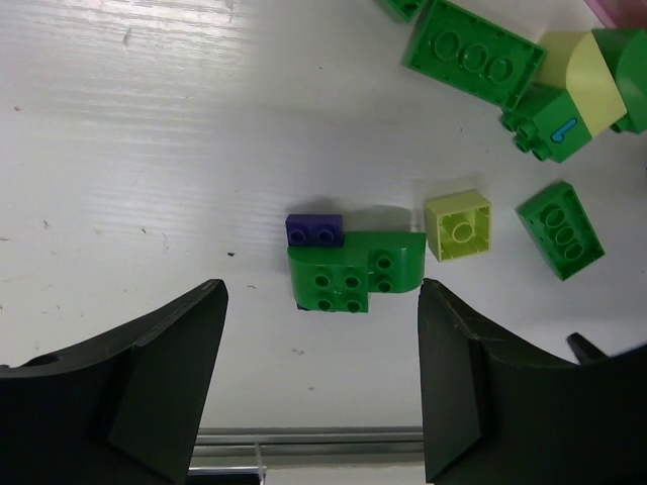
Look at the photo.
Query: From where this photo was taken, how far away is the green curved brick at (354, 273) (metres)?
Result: 0.208
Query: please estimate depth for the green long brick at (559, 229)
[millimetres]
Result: 246
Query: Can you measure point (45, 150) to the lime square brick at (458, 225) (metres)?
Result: 0.221
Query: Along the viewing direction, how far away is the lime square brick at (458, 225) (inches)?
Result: 8.8
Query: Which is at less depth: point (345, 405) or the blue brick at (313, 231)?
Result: blue brick at (313, 231)
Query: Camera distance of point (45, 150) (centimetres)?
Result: 19.9
